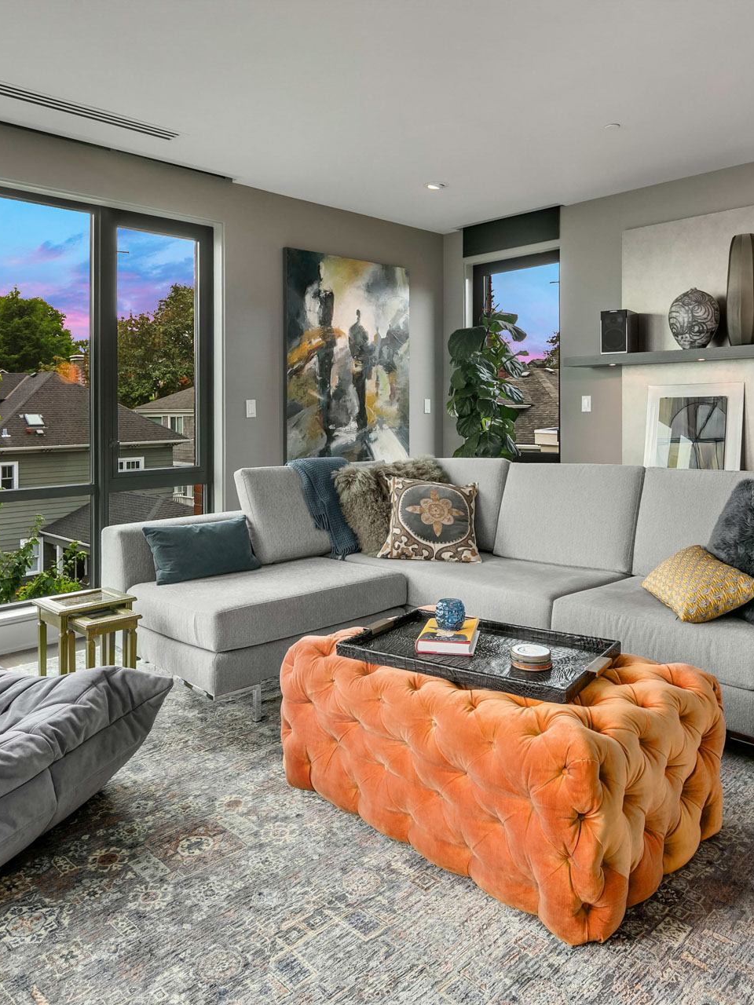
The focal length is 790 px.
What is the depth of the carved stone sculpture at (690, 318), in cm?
455.5
